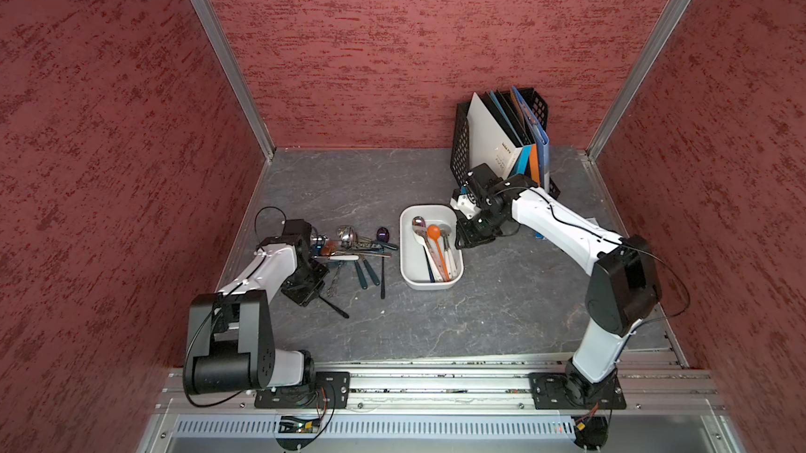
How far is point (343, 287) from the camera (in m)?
0.913
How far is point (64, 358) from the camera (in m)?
0.540
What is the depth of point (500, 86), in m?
1.054
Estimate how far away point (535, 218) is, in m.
0.589
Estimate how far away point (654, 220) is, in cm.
95.7
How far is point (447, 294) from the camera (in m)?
0.896
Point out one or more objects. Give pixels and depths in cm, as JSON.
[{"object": "dark blue handled spoon", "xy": [418, 222], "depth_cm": 101.4}, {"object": "orange spoon", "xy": [433, 232], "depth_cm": 99.6}, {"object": "ornate silver spoon", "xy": [332, 291], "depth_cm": 89.7}, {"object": "teal folder", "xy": [522, 151], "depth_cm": 82.7}, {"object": "blue folder", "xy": [543, 141], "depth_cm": 84.5}, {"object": "black mesh file holder", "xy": [538, 100], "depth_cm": 101.7}]
